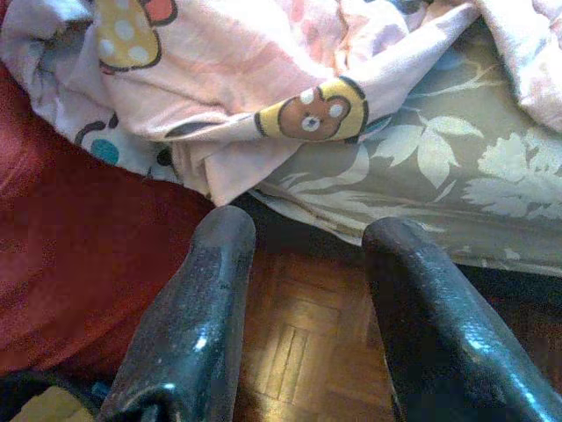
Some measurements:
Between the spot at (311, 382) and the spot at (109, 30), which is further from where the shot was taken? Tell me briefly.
The spot at (311, 382), by depth.
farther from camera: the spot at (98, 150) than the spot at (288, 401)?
no
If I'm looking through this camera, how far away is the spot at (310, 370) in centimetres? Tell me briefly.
It's roughly 61.7 cm from the lens.
